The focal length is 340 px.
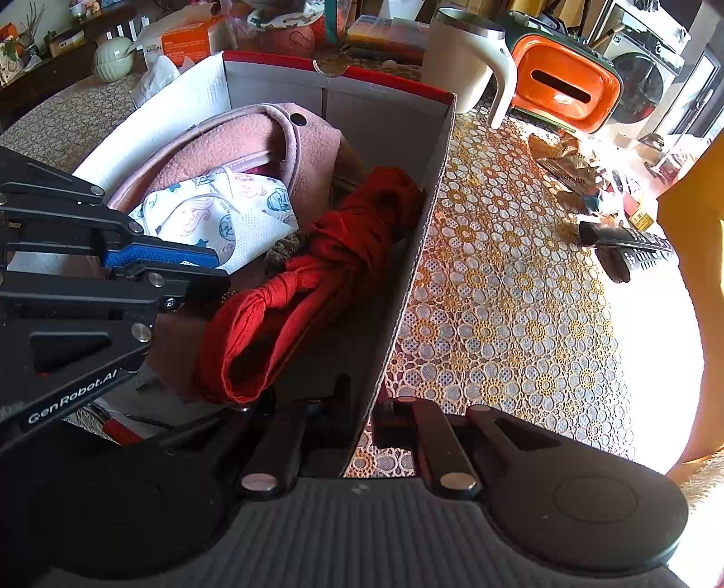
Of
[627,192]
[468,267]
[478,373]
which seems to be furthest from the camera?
[627,192]

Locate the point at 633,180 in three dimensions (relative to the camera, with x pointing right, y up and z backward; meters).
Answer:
(0.377, 0.167, -0.330)

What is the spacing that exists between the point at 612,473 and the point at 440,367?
0.597 ft

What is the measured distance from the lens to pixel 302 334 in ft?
0.441

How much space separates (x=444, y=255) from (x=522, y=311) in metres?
0.080

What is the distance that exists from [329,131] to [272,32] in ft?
1.045

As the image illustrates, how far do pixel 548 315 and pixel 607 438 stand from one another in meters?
0.122

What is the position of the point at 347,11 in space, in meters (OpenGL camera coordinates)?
(-0.018, 0.431, -0.365)

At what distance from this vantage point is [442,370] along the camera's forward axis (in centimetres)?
22.8

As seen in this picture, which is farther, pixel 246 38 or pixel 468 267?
pixel 246 38

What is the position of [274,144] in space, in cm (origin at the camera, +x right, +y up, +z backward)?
(-5.2, 9.7, -18.7)

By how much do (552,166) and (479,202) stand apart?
14.5cm

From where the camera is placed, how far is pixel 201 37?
0.352m

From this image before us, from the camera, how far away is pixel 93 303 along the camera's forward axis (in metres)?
0.072

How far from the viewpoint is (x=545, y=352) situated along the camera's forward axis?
0.241 metres

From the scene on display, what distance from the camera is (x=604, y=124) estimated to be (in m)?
0.346

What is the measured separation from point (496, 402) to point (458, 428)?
15.9 cm

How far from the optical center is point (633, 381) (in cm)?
23.6

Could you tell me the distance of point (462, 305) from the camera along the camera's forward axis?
0.251 metres

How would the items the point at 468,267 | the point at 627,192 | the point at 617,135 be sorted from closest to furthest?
the point at 468,267 < the point at 627,192 < the point at 617,135

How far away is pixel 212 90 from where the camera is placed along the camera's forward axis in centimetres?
23.0

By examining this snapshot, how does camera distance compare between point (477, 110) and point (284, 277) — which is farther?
point (477, 110)

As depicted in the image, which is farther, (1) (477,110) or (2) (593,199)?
(1) (477,110)
